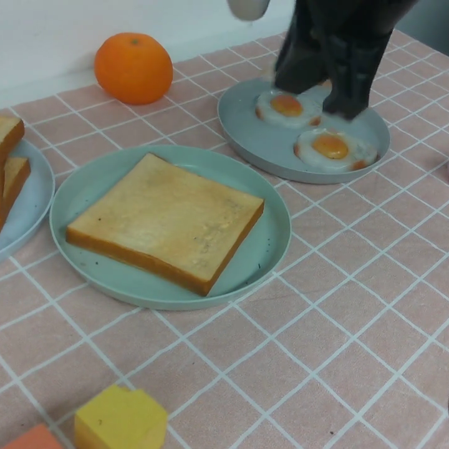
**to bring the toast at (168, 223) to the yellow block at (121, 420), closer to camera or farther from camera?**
closer

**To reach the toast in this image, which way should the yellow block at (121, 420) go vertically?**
up

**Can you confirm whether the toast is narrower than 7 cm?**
no

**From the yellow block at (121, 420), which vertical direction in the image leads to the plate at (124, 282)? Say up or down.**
up

